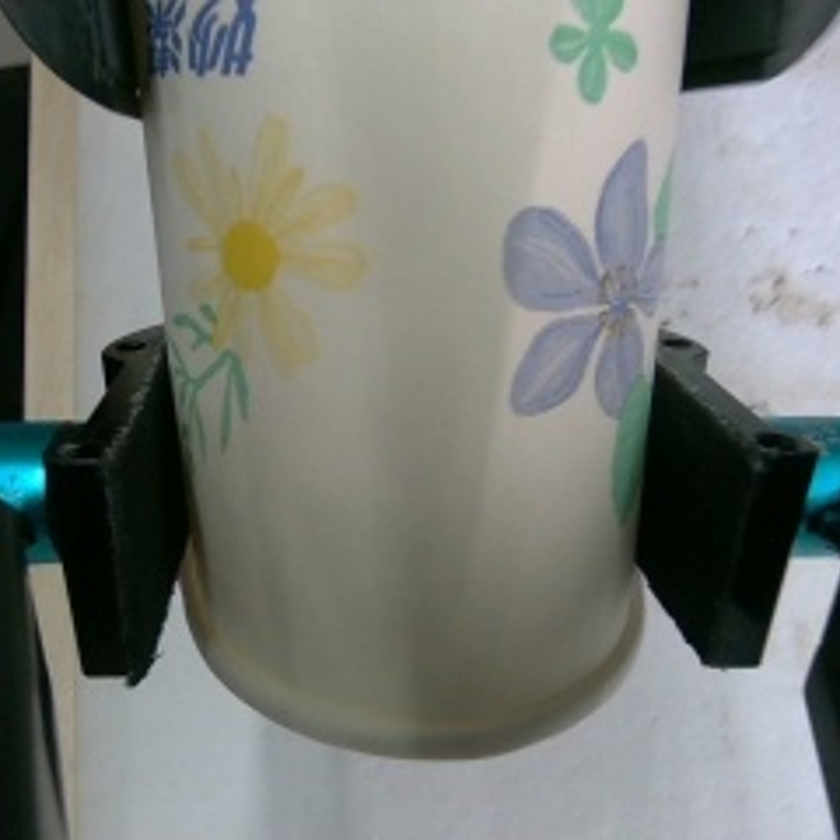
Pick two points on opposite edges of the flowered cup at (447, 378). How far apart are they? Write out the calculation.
Actual span ≈ 5.1 cm
Edge pixels: (176, 378), (649, 378)
Span in the image = 649 − 176 = 473 px
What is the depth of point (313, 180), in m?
0.068
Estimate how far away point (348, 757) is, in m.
0.164
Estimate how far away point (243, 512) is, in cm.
8.3
